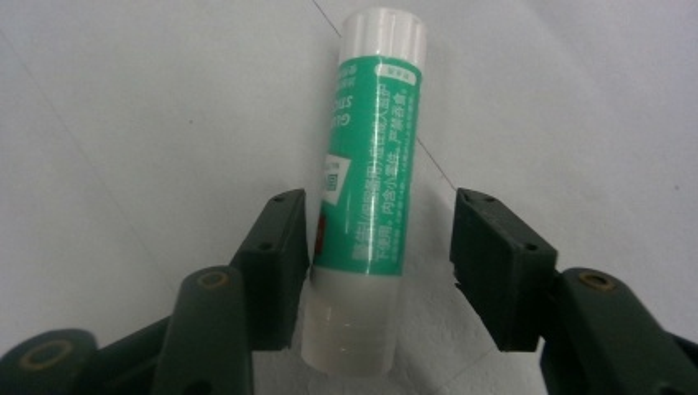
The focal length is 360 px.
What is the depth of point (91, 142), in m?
0.118
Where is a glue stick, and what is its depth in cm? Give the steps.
Position in the image: (349, 325)
Edge pixels: (325, 188), (409, 196)
Apparent size = sqrt((409 - 325)^2 + (196 - 188)^2) = 84 px
Actual size ≈ 2.2 cm
Distance = focal length * actual size / apparent size = 360 * 2.2 / 84 = 9.4 cm
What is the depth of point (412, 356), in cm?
11.4
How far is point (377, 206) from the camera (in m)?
0.091
